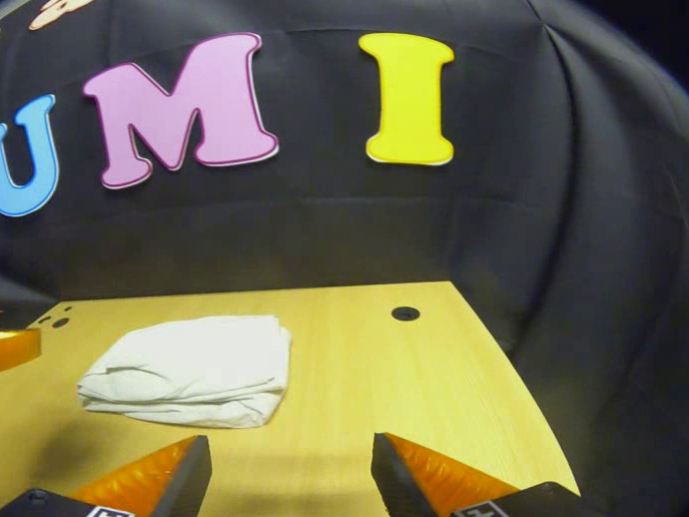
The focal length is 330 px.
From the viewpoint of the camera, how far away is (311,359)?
467mm

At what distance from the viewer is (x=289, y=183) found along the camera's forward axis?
0.576 metres

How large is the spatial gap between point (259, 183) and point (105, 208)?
0.355 metres

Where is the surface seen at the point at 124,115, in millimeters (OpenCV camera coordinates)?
(-399, -341, 459)

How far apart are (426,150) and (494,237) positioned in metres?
0.249

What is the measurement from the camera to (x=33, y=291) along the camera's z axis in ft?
1.978

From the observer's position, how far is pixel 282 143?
0.537 meters

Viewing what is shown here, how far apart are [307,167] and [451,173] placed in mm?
269

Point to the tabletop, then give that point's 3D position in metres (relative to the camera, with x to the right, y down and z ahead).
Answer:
(366,386), at (0.034, 0.192, 0.399)

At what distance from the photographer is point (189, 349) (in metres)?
0.434

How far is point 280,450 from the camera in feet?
0.954

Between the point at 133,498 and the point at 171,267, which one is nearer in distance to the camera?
the point at 133,498

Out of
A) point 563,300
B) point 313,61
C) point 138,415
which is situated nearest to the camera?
point 138,415

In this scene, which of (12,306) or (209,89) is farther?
(12,306)

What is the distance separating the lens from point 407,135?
53.7 cm

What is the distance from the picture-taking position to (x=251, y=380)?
1.253 feet

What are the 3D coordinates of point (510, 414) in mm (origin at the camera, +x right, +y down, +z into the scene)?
(218, 203, 317)

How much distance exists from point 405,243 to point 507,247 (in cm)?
22.9
